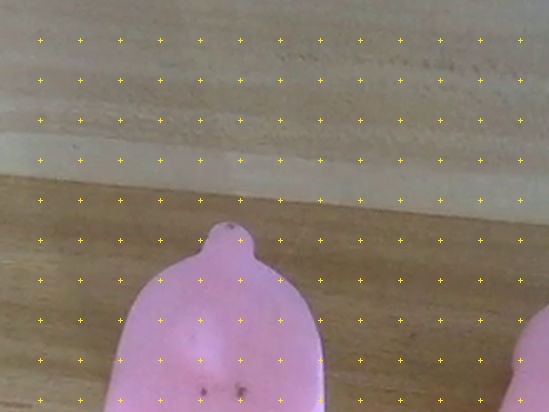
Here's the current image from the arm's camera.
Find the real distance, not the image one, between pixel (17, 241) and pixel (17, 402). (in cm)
3.0
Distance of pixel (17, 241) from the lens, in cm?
13.9
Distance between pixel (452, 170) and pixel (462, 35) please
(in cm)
3.2
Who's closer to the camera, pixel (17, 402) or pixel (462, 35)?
pixel (17, 402)
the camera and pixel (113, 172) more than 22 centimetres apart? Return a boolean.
False
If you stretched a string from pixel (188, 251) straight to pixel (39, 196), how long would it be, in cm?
3.0
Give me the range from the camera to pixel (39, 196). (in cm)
14.4
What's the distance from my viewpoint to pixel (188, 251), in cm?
14.0
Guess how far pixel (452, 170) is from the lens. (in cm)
15.1
